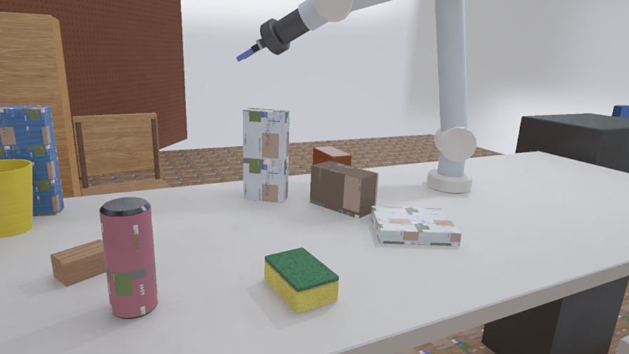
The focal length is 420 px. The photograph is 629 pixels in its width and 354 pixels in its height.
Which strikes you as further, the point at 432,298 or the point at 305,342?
the point at 432,298

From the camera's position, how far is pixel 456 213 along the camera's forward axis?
2.835ft

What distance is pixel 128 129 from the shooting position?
2355 millimetres

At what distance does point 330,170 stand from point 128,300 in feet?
1.51

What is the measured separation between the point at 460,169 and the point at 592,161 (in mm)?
691

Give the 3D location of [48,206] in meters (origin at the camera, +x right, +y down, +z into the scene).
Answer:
(-0.481, 0.053, 0.765)

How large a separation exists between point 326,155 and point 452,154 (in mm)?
1186

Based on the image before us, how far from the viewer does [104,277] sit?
574 millimetres

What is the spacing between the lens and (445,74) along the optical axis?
93.8 cm

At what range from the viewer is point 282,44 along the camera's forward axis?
928mm

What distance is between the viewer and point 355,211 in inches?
32.04

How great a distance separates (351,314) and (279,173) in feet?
1.33

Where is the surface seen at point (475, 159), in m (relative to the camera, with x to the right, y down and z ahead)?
(0.505, -0.054, 1.325)

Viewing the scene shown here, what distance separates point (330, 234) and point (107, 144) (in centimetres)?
197.6

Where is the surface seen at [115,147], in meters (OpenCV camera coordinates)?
(-1.102, -0.165, 2.340)

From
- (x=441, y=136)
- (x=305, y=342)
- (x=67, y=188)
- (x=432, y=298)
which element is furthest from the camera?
(x=67, y=188)

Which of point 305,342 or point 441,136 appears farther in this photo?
point 441,136

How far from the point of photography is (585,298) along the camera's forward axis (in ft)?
5.22

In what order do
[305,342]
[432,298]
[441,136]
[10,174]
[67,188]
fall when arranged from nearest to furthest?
[305,342] → [432,298] → [10,174] → [441,136] → [67,188]

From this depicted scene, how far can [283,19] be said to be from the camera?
35.80 inches

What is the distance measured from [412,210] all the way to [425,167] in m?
0.44

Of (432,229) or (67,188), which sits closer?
(432,229)

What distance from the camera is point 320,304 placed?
525 millimetres
